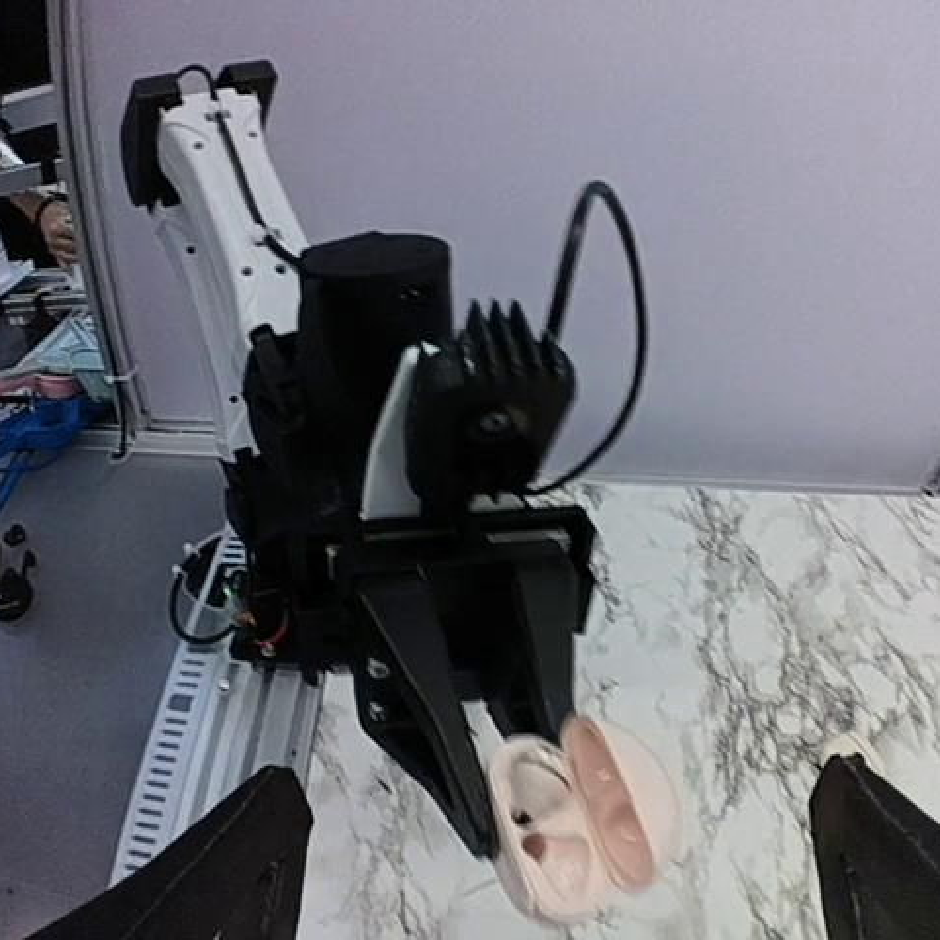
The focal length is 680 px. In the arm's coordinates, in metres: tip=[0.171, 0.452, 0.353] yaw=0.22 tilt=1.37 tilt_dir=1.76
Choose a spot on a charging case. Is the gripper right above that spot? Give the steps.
Charging case: at (588, 803)
Where the gripper would land: (530, 906)
Offset right in the picture ≈ 0.013 m
Offset up in the picture ≈ 0.026 m
Picture right, in the arm's axes = (cos(yaw), sin(yaw)) = (cos(0.22), sin(0.22)) = (0.976, 0.218)
Picture up, in the arm's axes = (-sin(yaw), cos(yaw)) = (-0.218, 0.976)
Move = offset right * picture right + offset up * picture up = 0.013 * (0.976, 0.218) + 0.026 * (-0.218, 0.976) = (0.007, 0.028) m
New position = tip + move = (0.171, 0.452) + (0.007, 0.028) = (0.178, 0.480) m
Distance to move = sqrt(0.007^2 + 0.028^2) = 0.029 m
Lined up (within 0.02 m)? 0.029 >= 0.02, so no
